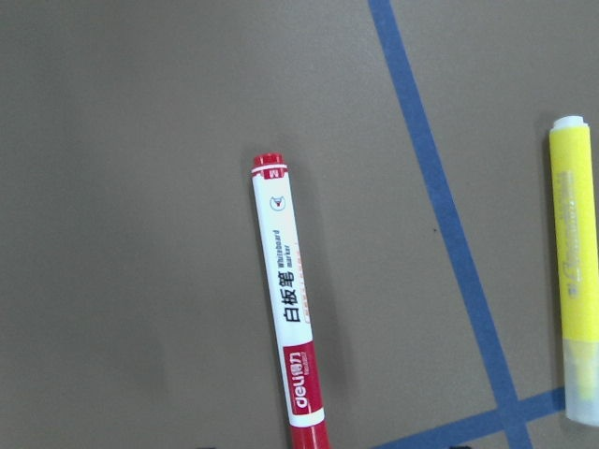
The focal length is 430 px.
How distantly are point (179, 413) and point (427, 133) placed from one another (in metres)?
0.166

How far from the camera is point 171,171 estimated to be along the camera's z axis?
19.3 centimetres

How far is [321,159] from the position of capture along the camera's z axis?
0.196m

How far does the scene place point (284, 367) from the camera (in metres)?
0.180

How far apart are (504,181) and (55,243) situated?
20.2 centimetres

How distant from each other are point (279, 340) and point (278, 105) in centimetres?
10.3

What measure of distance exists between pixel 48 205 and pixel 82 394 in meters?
0.084

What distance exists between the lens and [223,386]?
19.0cm

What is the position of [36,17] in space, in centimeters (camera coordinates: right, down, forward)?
(-11.8, -9.4, 19.4)

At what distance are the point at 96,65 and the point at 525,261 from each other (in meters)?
0.212

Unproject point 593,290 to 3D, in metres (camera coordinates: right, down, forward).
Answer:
(0.124, 0.027, 0.183)

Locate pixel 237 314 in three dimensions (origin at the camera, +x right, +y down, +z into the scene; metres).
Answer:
(-0.028, 0.039, 0.192)

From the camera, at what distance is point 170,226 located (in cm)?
19.2

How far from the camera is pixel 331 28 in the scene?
19.9 cm

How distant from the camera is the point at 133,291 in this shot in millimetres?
190

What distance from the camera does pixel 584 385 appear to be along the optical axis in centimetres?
18.3

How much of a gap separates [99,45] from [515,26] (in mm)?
191

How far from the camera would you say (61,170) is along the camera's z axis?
191mm
